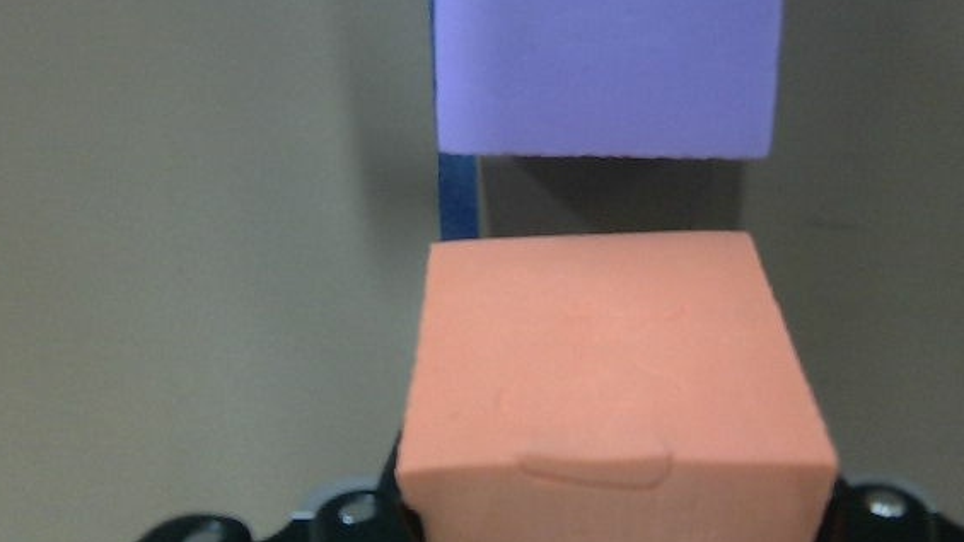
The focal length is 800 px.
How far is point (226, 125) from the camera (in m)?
0.203
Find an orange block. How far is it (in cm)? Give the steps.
Location: (616, 457)
Edges: (403, 438), (826, 438)
Size in the image = 826 − 403 = 423 px
Real size ≈ 6.0 cm
Distance from the camera = focal length × real size ÷ size in the image = 800 × 6.0 ÷ 423 = 11.3 cm
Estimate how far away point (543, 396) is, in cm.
12.2
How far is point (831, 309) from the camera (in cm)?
20.7
